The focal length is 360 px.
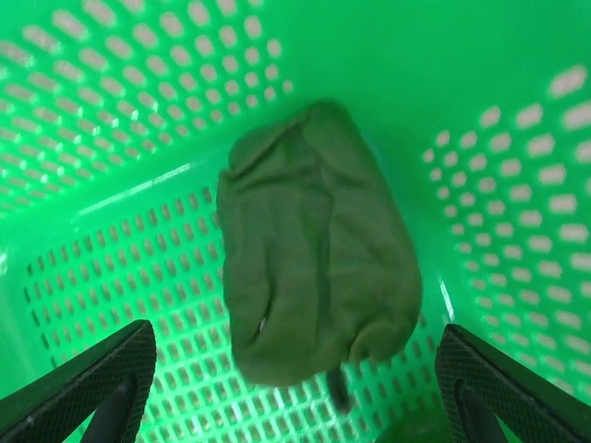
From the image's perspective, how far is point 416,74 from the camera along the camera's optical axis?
0.330ft

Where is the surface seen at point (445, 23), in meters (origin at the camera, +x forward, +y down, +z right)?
(0.080, -0.043, 0.034)

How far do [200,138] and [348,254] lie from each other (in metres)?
0.078

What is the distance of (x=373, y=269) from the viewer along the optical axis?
93 mm

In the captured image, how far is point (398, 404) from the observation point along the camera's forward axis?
6.04 inches

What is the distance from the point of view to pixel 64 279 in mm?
163

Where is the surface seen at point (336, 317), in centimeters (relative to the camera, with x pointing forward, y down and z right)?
(9.3, 2.5, 1.1)

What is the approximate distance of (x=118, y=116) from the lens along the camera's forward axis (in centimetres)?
11.3

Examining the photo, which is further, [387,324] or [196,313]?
[196,313]

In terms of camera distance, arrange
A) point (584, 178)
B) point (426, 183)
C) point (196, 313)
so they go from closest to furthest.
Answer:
point (584, 178), point (426, 183), point (196, 313)

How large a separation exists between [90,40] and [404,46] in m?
0.075

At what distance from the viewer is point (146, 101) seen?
0.111m

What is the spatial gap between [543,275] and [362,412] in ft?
0.315

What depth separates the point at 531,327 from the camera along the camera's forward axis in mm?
113

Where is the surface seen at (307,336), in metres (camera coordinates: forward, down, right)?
(0.093, 0.030, 0.004)

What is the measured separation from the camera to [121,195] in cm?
15.6

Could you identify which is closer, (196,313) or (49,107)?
(49,107)

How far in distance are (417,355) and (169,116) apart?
0.134 m

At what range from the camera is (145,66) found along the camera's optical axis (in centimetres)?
9.6

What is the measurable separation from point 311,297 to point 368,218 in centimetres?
2.6

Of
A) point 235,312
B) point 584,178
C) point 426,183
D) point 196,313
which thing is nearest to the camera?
point 584,178

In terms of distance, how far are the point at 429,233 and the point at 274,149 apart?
78 millimetres

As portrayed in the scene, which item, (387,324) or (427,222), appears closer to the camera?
(387,324)
